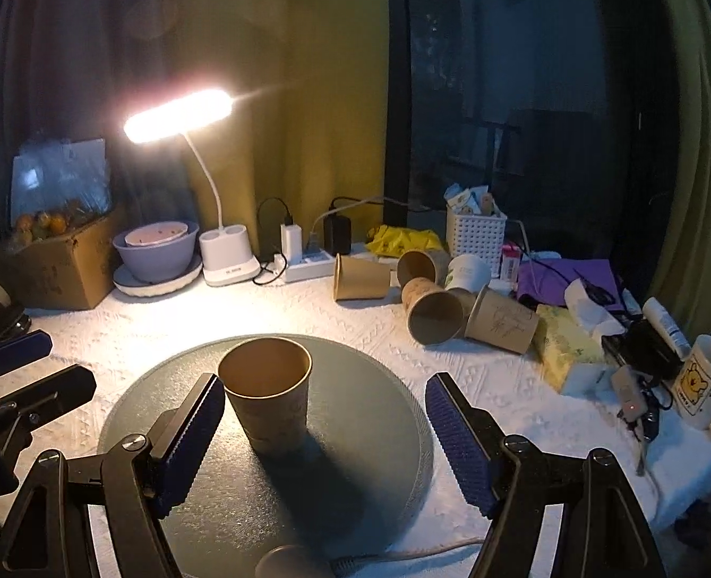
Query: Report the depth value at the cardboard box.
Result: 14 inches
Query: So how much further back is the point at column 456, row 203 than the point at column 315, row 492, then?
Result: 13 inches
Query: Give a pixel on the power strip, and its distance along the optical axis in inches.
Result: column 308, row 265, 22 inches
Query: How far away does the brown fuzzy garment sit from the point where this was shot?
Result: brown fuzzy garment not found
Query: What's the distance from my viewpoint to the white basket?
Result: 21 inches
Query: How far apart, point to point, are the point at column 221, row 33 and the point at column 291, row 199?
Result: 13 inches
